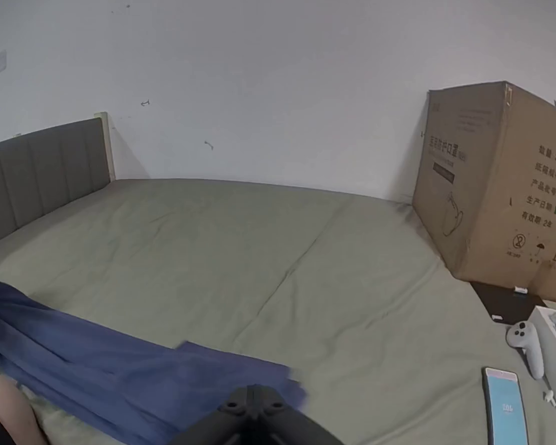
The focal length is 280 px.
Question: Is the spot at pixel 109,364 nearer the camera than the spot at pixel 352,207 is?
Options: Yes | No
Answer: Yes

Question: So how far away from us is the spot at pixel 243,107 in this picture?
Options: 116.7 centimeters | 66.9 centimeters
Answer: 116.7 centimeters

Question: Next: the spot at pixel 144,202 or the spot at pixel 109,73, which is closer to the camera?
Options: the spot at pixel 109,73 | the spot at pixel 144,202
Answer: the spot at pixel 144,202

